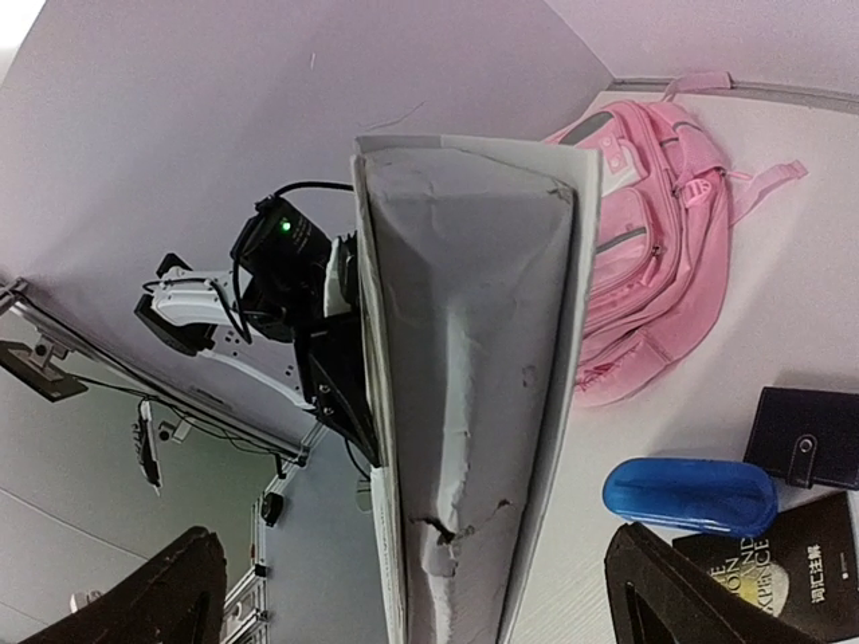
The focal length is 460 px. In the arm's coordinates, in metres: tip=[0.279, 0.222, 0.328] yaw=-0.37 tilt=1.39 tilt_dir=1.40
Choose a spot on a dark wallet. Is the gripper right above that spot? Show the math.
Dark wallet: pixel (803, 442)
Going straight down, the gripper lands at: (456, 561)
Gap right in the picture ≈ 0.091 m
Gap up in the picture ≈ 0.097 m
Picture right, in the arm's axes = (cos(yaw), sin(yaw)) = (cos(-0.37), sin(-0.37)) = (0.932, -0.362)
Picture up, in the arm's axes = (-sin(yaw), cos(yaw)) = (0.362, 0.932)
Move = gap right × picture right + gap up × picture up = 0.091 × (0.932, -0.362) + 0.097 × (0.362, 0.932) = (0.120, 0.057) m
Goal = tip + move = (0.279, 0.222) + (0.120, 0.057) = (0.399, 0.279) m
Distance to move = √(0.120² + 0.057²) = 0.133 m
Lined up (within 0.02 m)? 0.133 ≥ 0.02, so no
